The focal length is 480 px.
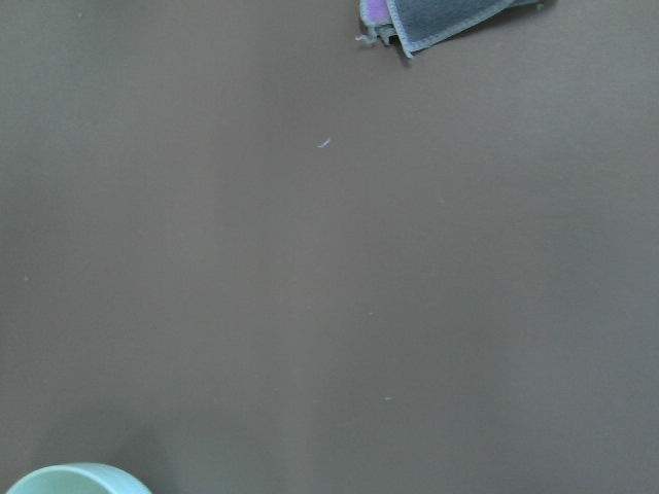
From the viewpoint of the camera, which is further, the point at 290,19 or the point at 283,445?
the point at 290,19

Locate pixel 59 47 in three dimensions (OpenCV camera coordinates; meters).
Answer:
(-0.237, -0.173, 0.414)

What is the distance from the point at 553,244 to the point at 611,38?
13.2 cm

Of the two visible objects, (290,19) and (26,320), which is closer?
(290,19)

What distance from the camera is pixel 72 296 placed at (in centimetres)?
38.2

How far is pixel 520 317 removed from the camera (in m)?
0.290

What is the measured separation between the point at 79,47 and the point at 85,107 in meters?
0.056

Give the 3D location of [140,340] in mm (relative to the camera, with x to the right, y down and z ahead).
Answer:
(-144, 72, 361)

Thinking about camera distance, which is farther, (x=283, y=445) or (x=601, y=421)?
(x=283, y=445)

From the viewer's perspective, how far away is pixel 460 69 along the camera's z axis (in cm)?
31.5

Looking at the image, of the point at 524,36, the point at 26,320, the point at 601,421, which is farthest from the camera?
the point at 26,320

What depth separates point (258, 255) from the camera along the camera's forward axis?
0.341 metres

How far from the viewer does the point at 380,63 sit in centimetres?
33.1

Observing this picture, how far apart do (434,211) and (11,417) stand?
37.3cm

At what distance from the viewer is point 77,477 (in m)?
0.328

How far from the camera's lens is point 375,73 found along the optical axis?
33.1 centimetres

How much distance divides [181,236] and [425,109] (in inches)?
7.86

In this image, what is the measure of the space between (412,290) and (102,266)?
0.800 feet

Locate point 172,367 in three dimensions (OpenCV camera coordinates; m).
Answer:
(-0.117, 0.090, 0.351)

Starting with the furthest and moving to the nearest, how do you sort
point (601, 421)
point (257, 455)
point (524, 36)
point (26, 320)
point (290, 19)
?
point (26, 320)
point (290, 19)
point (257, 455)
point (524, 36)
point (601, 421)

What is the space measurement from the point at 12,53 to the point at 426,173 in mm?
391

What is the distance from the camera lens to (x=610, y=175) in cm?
28.4

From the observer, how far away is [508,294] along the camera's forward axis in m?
0.293
